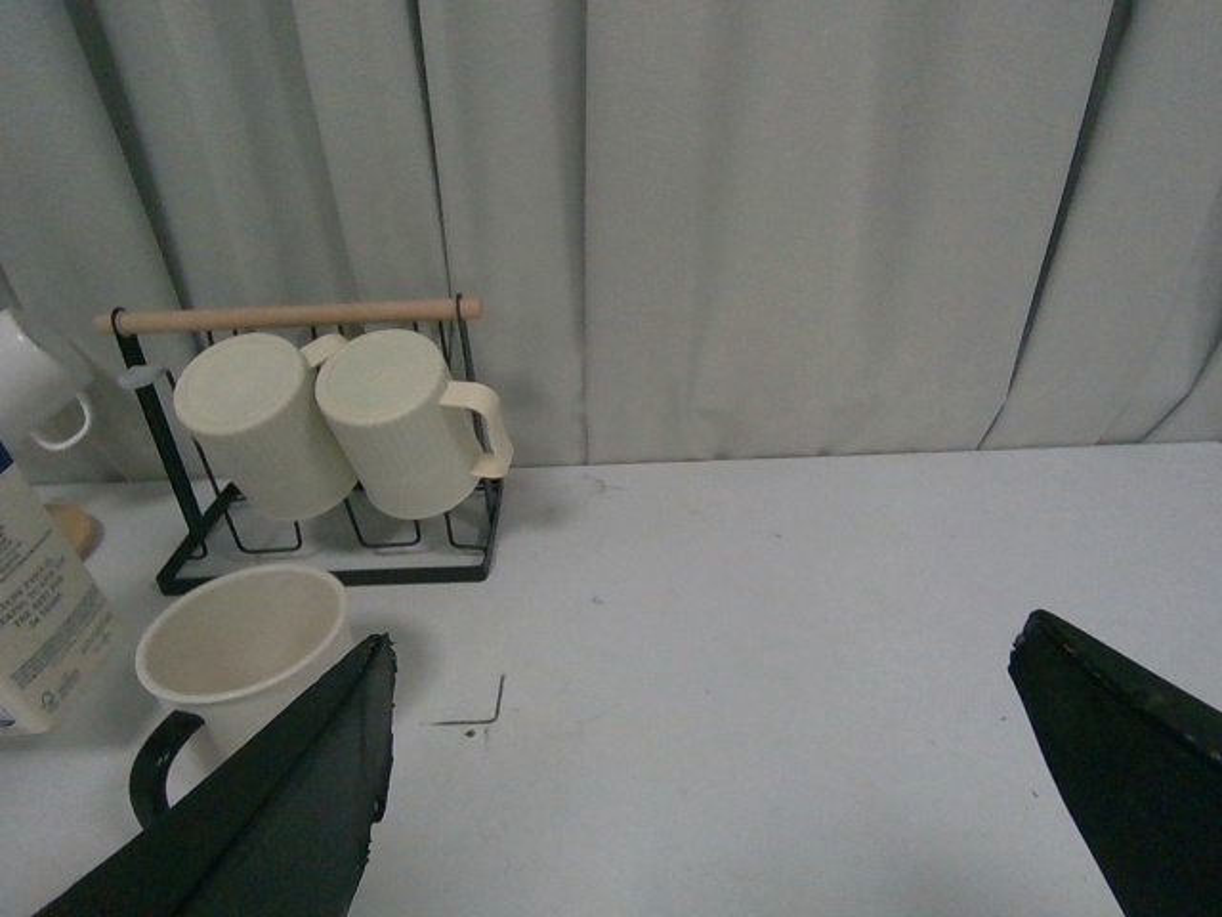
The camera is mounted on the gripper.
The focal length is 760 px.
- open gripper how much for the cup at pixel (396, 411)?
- Best guess: 7.9cm.
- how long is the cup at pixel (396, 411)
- around 11.5cm
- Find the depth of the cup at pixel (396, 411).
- It's 41.8cm away.
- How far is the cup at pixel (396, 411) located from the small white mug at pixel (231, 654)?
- About 15.3cm, straight-line.
